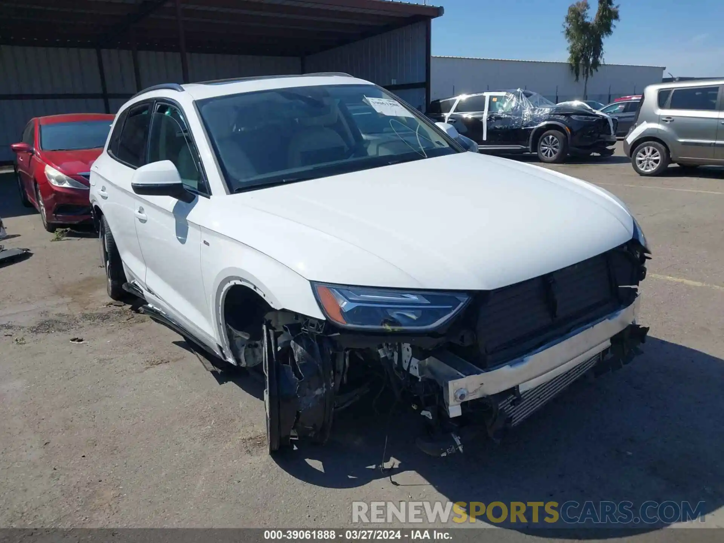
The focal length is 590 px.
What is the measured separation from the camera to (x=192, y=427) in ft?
11.1

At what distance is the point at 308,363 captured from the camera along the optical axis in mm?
2572

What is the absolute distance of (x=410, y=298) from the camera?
7.76 feet

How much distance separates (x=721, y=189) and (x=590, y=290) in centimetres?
870

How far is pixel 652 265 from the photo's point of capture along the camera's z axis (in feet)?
19.1

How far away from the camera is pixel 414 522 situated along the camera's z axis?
8.38ft

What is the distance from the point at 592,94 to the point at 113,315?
45765 mm

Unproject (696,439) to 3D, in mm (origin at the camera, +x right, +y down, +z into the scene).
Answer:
(1683, 847, 2979)

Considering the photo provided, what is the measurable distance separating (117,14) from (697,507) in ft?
57.8

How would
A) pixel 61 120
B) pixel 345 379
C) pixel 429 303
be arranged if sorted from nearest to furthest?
pixel 429 303, pixel 345 379, pixel 61 120

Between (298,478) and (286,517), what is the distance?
28cm

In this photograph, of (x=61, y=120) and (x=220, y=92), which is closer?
(x=220, y=92)

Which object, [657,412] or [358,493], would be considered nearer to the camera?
[358,493]

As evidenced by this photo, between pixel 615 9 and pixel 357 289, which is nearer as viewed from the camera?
pixel 357 289

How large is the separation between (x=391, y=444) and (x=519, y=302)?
3.48 feet

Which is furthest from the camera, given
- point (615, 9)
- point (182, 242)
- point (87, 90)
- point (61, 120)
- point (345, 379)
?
point (615, 9)

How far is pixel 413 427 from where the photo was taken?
3207 millimetres

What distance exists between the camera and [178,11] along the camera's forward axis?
1348 cm

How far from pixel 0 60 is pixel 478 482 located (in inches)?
866

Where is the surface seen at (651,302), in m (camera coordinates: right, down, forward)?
(2.36, 0.25, 4.82)

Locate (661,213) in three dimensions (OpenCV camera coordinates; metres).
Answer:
(4.16, -0.81, 8.20)

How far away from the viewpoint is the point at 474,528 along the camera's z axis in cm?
250

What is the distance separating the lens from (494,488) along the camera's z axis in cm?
272
